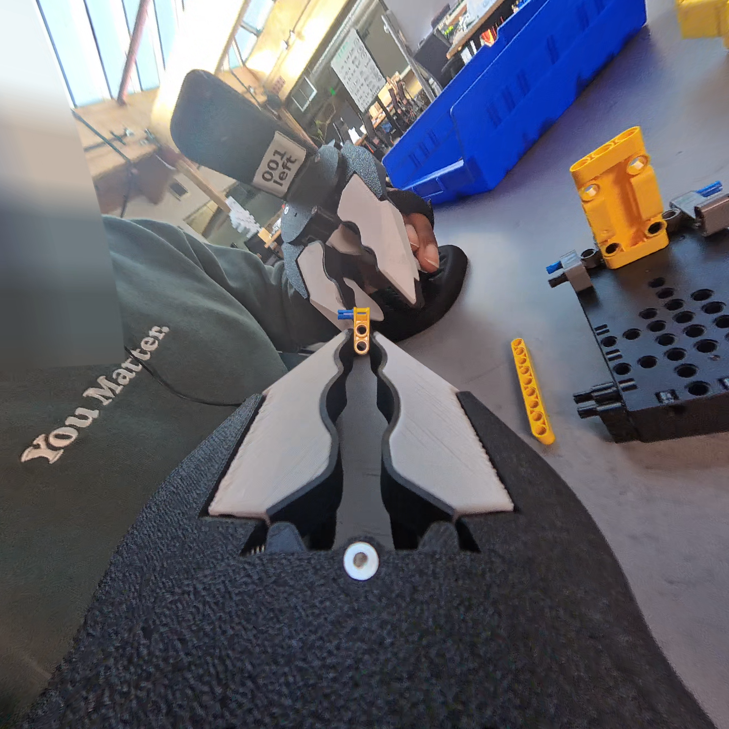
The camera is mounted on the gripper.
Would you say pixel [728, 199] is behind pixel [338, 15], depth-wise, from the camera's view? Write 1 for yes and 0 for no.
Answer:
0
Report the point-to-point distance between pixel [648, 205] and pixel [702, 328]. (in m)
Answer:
They're about 0.059 m apart.
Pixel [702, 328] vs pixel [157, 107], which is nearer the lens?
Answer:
Looks like pixel [702, 328].
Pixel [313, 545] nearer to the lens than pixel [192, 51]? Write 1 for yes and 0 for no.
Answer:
1
